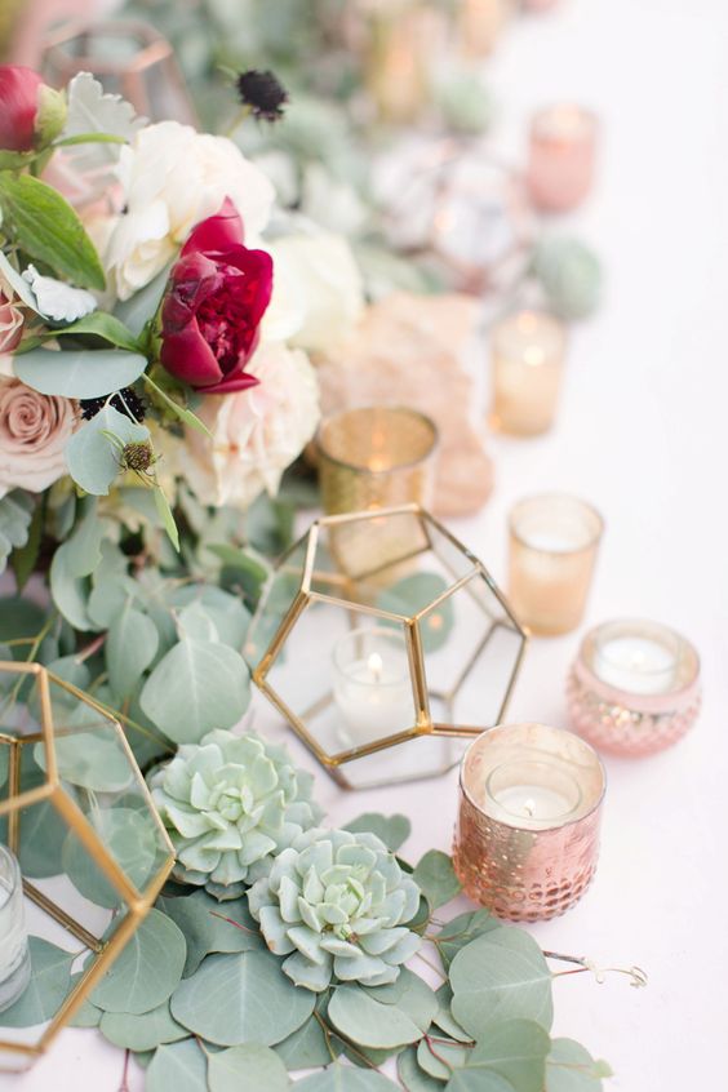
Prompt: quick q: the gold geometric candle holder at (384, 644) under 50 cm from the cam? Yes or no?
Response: No

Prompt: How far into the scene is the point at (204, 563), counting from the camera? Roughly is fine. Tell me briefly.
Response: It's 95 cm away.

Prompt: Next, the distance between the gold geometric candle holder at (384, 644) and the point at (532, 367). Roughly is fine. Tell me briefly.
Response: Straight line: 26 cm.

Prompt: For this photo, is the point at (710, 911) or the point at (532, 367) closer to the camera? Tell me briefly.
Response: The point at (710, 911) is nearer.

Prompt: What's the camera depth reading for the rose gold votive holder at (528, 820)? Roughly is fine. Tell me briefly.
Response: About 81 cm from the camera.

